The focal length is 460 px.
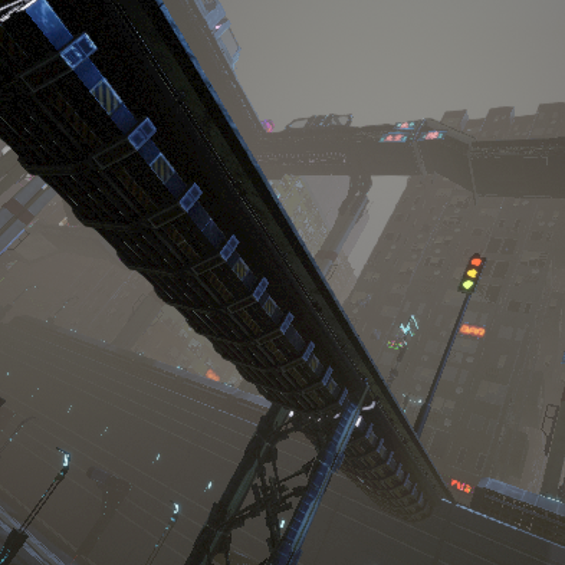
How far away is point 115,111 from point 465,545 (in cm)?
2388

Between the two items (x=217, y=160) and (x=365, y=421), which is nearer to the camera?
(x=217, y=160)

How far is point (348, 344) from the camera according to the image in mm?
13383

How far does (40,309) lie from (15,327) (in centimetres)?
2479

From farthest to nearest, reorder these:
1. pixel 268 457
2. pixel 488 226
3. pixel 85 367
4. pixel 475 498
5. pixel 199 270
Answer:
pixel 488 226, pixel 85 367, pixel 475 498, pixel 268 457, pixel 199 270

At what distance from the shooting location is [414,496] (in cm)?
2028

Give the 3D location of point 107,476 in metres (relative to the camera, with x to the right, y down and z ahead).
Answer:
(-11.50, 12.98, 31.39)

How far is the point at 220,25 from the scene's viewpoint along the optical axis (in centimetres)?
4998

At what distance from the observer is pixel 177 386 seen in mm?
37994

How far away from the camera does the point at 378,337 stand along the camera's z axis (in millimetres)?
45619

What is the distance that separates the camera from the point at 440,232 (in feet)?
160

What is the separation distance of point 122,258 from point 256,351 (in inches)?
150

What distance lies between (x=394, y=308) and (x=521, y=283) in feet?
40.8

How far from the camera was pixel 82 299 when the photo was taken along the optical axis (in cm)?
7457

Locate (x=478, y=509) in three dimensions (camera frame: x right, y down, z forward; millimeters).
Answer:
(10198, 11835, 22514)

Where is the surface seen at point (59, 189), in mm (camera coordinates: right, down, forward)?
(-4151, -1738, 9262)

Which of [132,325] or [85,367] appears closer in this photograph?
[85,367]

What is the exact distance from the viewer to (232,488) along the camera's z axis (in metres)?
14.5

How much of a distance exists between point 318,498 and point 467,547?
12938 mm

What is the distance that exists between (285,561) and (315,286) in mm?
7683

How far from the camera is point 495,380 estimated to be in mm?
37192

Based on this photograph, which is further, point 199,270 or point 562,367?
point 562,367

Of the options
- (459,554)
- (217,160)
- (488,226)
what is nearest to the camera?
(217,160)
